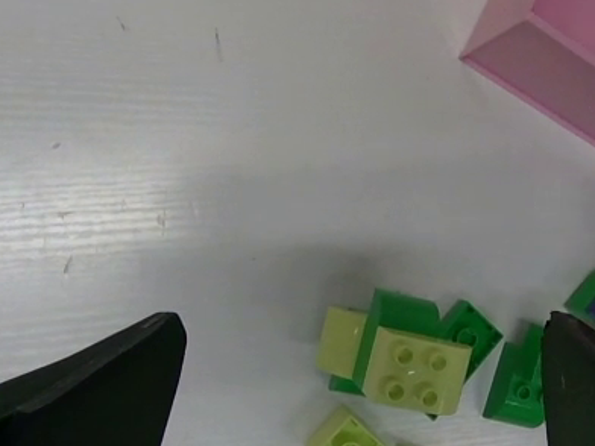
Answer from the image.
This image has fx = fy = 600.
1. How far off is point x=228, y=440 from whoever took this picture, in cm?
Close to 31.6 centimetres.
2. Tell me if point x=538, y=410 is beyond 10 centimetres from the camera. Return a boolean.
true
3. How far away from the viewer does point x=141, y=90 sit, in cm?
About 30.8 centimetres.
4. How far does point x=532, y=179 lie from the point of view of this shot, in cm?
That's 34.2 centimetres.
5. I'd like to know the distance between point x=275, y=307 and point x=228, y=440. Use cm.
7.6 centimetres or so.
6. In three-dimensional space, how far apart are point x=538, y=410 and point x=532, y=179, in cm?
I'd say 13.5 centimetres.
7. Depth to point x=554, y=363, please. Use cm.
Maybe 12.9 centimetres.
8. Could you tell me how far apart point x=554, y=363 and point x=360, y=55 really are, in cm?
It comes to 23.2 centimetres.
